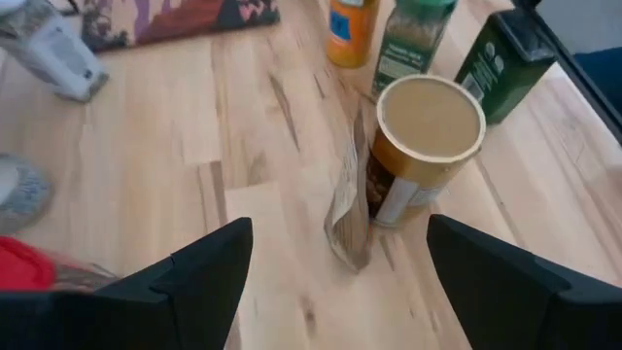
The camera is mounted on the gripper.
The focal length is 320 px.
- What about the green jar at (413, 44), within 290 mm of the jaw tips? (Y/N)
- Y
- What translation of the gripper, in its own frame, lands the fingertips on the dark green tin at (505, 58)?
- 138 mm to the right, 60 mm up and 163 mm forward
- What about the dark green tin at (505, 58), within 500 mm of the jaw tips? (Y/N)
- Y
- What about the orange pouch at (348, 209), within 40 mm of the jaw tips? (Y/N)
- N
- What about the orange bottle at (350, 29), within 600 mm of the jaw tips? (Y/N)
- Y
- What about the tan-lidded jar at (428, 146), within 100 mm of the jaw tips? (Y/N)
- Y
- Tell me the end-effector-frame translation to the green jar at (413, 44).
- 67 mm to the right, 70 mm up and 169 mm forward
